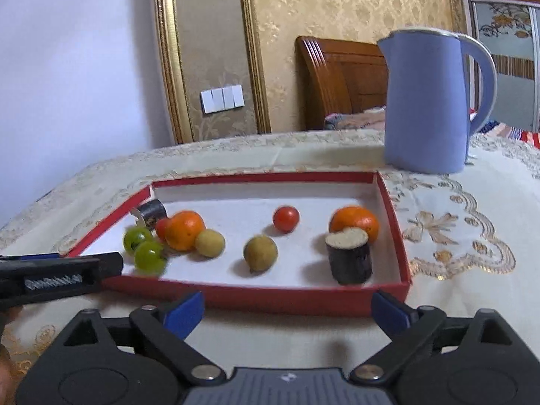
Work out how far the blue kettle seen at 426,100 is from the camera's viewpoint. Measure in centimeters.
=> Approx. 35.2 cm
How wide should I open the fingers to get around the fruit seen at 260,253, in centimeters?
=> Approx. 3.0 cm
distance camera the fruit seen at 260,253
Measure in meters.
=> Approx. 0.224 m
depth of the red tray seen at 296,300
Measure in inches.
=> Approx. 6.9 in
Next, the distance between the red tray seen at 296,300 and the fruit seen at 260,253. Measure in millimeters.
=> Approx. 61 mm
